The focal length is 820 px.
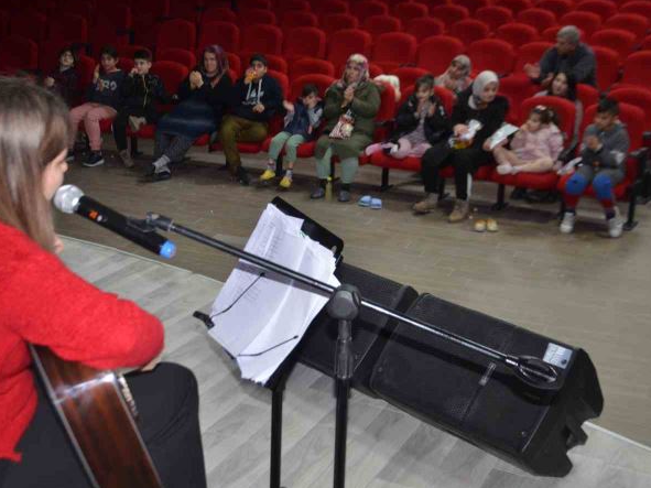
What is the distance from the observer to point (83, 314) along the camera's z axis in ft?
4.34

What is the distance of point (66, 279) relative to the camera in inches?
52.3

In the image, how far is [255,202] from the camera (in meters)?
5.56

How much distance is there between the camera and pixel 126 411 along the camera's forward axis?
57.5 inches

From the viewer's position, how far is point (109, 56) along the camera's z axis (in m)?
6.55

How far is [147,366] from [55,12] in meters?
8.26

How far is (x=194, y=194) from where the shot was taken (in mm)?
5701

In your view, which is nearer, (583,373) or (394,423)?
(583,373)

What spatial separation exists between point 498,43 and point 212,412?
4.85 metres

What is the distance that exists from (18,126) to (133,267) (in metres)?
2.85

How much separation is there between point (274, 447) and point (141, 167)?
15.0 feet

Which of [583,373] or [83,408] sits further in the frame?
[583,373]

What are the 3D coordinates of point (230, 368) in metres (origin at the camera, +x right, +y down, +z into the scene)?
(-0.37, 0.48, 3.18)

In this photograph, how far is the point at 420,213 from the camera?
5.34 m

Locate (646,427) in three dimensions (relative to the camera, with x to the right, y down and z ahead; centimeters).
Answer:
(114, 65, 299)

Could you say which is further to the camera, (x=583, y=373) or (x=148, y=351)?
(x=583, y=373)

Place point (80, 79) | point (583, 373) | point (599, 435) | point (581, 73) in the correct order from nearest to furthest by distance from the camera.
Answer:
point (583, 373) < point (599, 435) < point (581, 73) < point (80, 79)

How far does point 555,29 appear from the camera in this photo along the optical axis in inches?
281

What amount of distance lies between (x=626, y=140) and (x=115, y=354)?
170 inches

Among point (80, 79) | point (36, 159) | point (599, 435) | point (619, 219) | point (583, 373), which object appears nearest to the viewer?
point (36, 159)

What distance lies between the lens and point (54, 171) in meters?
1.44

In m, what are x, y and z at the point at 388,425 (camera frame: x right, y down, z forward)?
(0.21, 0.62, 2.85)

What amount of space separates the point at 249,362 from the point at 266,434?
1.21 feet
